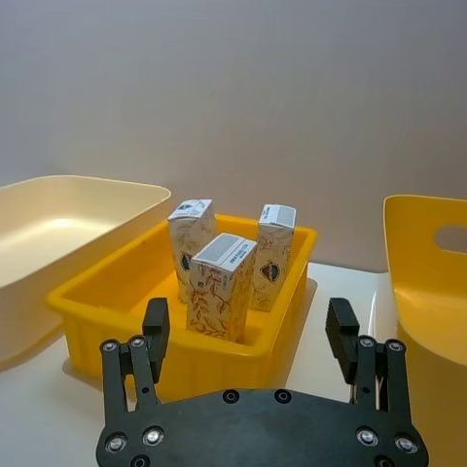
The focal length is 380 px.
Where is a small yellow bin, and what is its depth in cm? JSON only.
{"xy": [216, 365], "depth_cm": 25.0}
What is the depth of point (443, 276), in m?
0.429
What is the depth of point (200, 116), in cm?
51.3
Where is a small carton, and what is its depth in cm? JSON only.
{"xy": [276, 224], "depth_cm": 36.3}
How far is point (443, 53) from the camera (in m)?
0.396
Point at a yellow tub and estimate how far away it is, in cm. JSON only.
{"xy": [464, 305], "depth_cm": 42.3}
